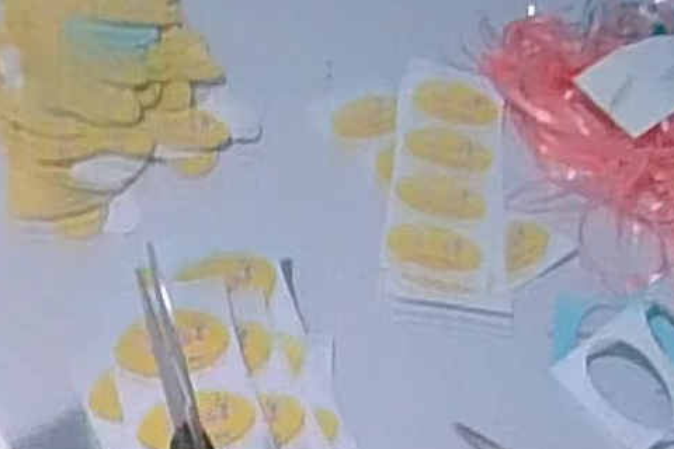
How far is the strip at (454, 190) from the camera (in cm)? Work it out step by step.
Opposite edges: (447, 68), (445, 309)
Real size ≈ 16.8 cm
Size in the image = √((447 − 445)² + (309 − 68)²) = 241 px
Focal length ≈ 1010 px
Depth = focal length × real size ÷ size in the image = 1010 × 16.8 ÷ 241 = 70.4 cm
